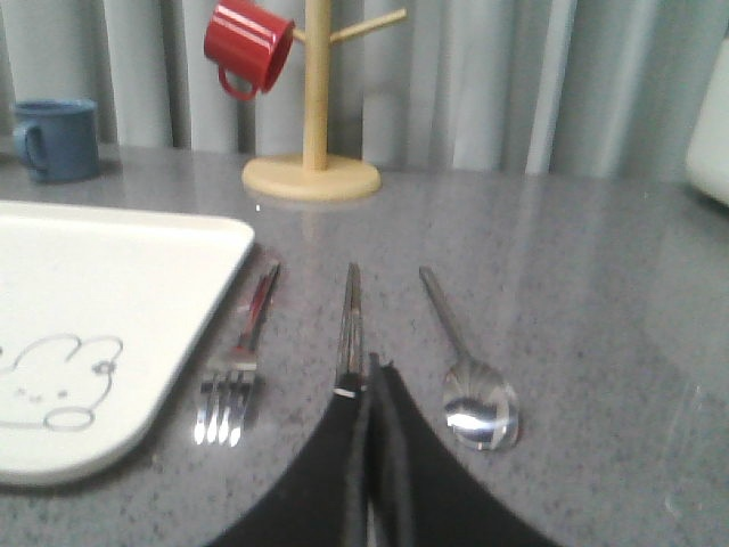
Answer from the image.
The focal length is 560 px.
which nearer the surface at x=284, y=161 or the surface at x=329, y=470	The surface at x=329, y=470
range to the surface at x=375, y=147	69.2 cm
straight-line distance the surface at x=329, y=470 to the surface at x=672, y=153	73.9 cm
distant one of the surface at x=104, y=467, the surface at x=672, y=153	The surface at x=672, y=153
